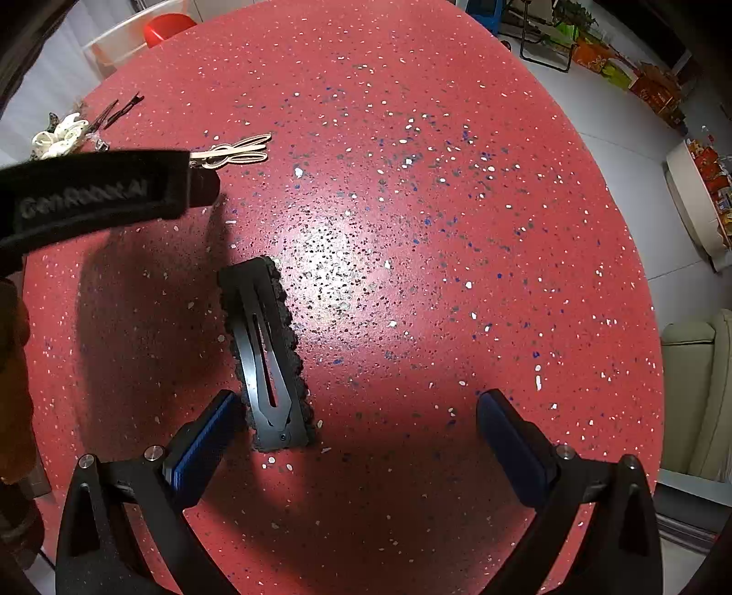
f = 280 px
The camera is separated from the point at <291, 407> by 105mm.
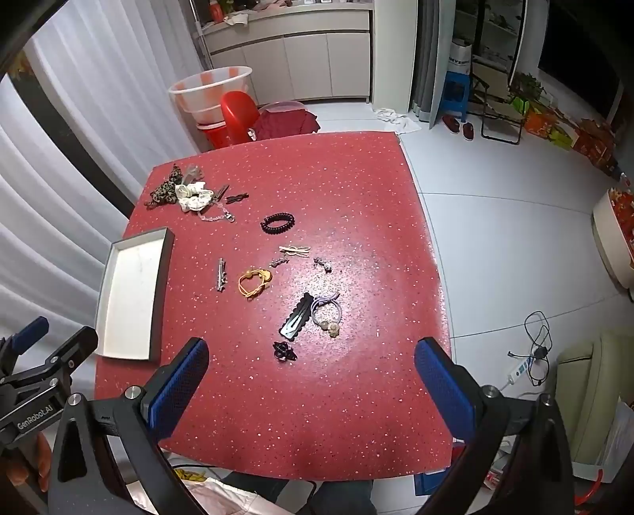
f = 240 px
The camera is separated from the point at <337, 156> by 533mm.
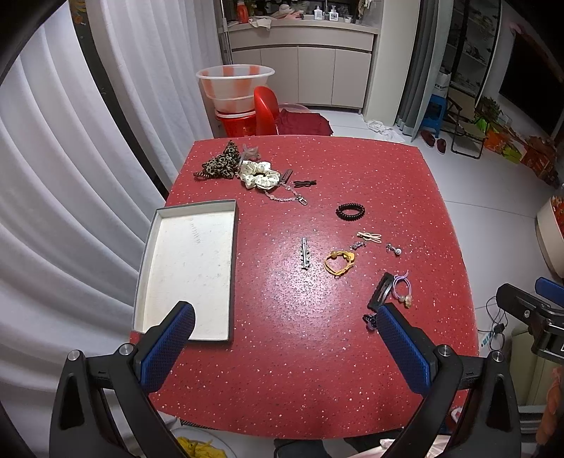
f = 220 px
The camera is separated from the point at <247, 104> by 1078mm.
